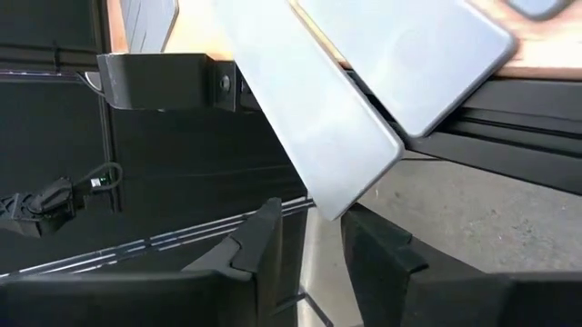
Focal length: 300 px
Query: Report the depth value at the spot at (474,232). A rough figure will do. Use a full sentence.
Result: The spot at (474,232) has a depth from the camera of 32 inches.
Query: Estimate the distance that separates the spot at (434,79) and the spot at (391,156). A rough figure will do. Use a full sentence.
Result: As the crow flies, the spot at (434,79) to the spot at (391,156) is 1 inch.
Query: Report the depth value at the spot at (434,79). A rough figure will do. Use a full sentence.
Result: The estimated depth of the spot at (434,79) from the camera is 3 inches.
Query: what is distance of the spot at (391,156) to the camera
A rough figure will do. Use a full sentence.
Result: By my estimate, the spot at (391,156) is 3 inches from the camera.
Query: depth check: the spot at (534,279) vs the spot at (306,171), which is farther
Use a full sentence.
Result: From the camera's viewpoint, the farther of the spot at (534,279) and the spot at (306,171) is the spot at (306,171).
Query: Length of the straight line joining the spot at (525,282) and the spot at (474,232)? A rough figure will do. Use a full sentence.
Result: The estimated distance from the spot at (474,232) to the spot at (525,282) is 36 inches.
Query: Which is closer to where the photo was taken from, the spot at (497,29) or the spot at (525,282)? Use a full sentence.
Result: Of the spot at (497,29) and the spot at (525,282), the camera is closer to the spot at (525,282).
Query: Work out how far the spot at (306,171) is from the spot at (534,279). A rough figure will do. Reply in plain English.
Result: Straight-line distance, the spot at (306,171) to the spot at (534,279): 3 inches.
